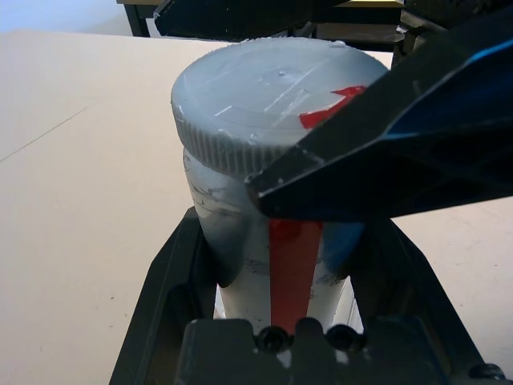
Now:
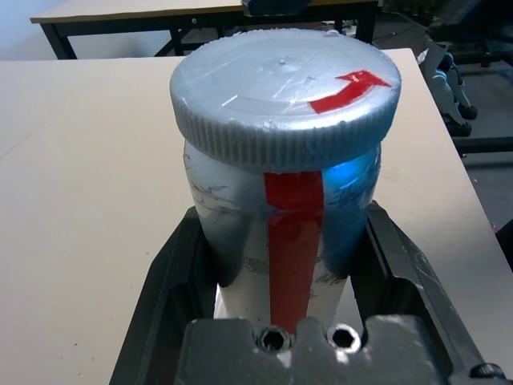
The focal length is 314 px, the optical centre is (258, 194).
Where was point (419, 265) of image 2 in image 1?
on the gripper
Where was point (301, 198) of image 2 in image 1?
moved
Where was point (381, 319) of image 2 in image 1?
on the gripper
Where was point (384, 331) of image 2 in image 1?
on the gripper
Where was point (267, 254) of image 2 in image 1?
on the gripper
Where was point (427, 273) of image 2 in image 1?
on the gripper
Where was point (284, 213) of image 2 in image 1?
moved
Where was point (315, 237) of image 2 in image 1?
on the gripper
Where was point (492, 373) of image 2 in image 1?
on the gripper
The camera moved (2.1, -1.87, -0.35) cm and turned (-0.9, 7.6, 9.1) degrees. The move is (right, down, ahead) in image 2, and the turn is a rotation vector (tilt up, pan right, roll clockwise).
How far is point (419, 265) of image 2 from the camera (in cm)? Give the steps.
Same point in image 1: it moves with the camera, so can't triangulate
Depth by eye ~ 9.0 cm
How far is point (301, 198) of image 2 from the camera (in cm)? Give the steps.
Same point in image 1: it moved, so can't triangulate
Depth by eye ~ 7.7 cm
